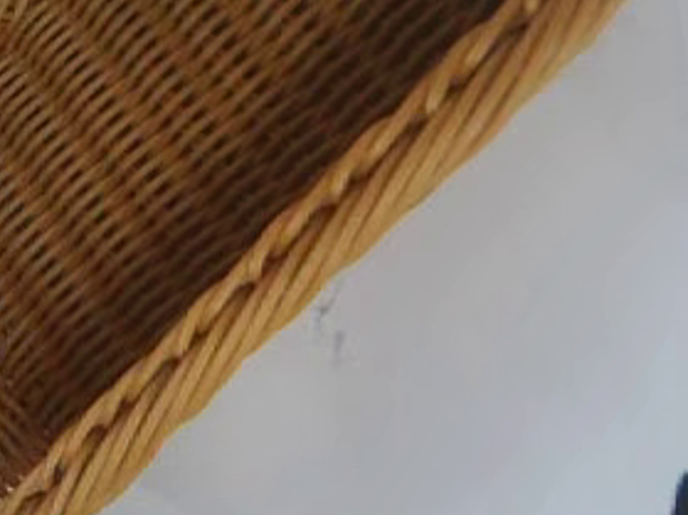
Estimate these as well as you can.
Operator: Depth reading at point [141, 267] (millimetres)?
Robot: 343 mm
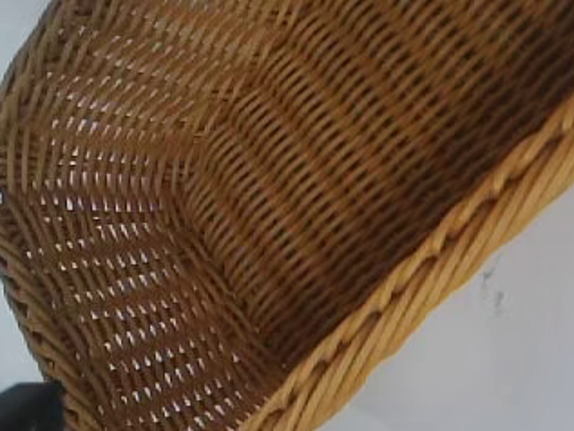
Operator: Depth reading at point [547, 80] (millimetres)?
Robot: 296 mm
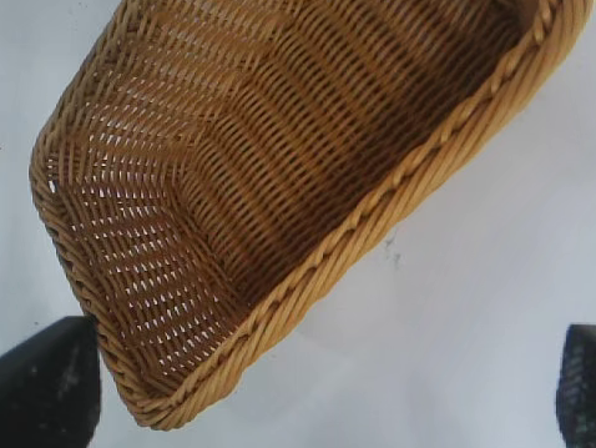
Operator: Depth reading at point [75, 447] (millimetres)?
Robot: 115 mm
